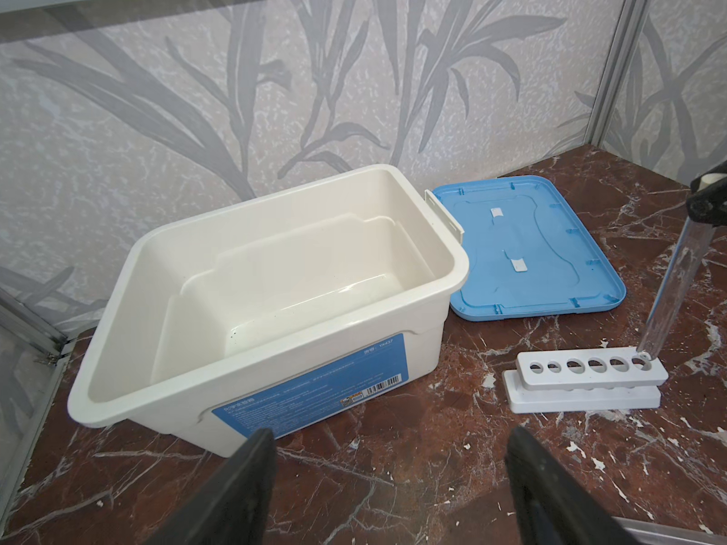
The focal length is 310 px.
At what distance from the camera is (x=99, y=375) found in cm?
26.1

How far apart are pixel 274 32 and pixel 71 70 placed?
0.810 ft

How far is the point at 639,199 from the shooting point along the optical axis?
53.2cm

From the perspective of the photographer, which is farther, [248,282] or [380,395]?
[248,282]

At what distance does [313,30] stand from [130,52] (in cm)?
23.5

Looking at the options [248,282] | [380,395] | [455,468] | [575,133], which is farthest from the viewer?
[575,133]

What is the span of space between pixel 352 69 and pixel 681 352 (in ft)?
1.933

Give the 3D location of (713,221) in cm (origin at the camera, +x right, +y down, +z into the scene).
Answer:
(20.4, -2.8, 15.9)

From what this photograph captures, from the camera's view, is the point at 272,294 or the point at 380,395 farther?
the point at 272,294

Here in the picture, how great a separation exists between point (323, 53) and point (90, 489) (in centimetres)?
60.2

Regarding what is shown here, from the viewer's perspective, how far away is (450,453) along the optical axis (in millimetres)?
319

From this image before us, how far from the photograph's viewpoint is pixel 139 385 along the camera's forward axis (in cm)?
29.2

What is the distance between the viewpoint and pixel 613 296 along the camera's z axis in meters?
0.395

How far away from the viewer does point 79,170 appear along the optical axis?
0.465m

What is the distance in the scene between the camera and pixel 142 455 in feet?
1.273

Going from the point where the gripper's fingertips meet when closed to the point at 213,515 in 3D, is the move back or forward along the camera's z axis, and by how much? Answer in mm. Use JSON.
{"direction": "back", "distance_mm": 26}

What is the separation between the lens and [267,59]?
1.503 ft

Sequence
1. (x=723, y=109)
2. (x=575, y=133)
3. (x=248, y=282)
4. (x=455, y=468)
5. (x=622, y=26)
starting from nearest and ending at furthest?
(x=455, y=468), (x=248, y=282), (x=723, y=109), (x=622, y=26), (x=575, y=133)

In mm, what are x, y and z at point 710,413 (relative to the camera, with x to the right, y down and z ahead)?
(368, 140, 290)

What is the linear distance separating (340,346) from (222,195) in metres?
0.396

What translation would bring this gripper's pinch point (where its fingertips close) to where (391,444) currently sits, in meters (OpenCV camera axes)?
(0.025, 0.128, 0.244)

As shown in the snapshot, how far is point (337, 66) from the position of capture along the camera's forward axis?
1.606 ft

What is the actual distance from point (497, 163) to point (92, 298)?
84.1cm

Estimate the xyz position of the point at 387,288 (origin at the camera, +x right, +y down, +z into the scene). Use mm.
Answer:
(41, 24, 490)

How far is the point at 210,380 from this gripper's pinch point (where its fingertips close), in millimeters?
183

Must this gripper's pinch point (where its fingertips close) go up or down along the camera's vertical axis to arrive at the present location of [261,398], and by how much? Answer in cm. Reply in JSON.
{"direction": "down", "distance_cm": 5.6}

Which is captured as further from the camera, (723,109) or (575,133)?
(575,133)
